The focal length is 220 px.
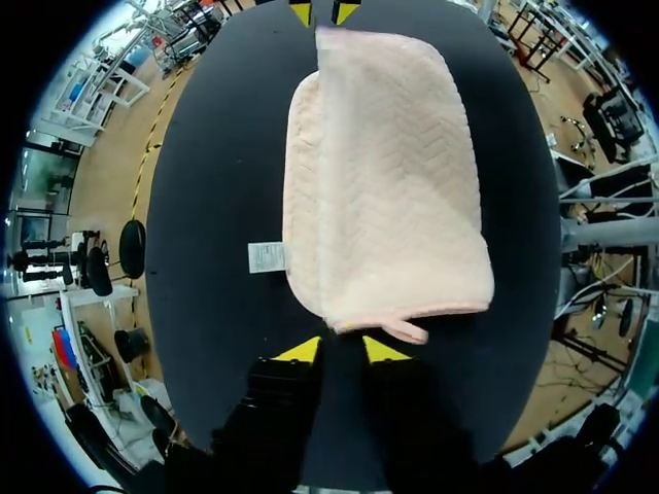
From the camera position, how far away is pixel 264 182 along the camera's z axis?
0.239m

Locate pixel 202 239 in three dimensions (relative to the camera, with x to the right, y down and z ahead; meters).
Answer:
(-0.179, -0.021, 0.247)

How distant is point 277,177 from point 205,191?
0.109 metres

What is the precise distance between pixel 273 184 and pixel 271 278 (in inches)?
4.26

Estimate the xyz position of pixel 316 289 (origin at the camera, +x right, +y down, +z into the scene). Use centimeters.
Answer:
(-2.2, 3.6, 22.3)

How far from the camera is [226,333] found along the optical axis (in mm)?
242

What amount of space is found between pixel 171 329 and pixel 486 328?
1.462 ft

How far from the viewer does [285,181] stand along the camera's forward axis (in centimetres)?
23.3

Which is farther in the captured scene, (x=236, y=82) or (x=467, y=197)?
(x=236, y=82)

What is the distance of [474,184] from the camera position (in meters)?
0.196

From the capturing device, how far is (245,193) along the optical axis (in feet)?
0.791

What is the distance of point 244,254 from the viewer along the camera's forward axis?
0.241m

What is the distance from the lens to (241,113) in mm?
242

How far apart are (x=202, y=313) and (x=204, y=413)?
19.8 cm

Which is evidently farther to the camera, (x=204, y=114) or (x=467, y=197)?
(x=204, y=114)

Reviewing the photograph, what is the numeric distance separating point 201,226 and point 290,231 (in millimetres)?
132

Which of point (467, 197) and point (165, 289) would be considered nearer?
point (467, 197)

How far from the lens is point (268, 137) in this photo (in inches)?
9.37

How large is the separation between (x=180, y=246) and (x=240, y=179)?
0.130 meters

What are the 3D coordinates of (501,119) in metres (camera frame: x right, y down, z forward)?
(0.242, -0.200, 0.206)

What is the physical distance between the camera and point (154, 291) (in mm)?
254
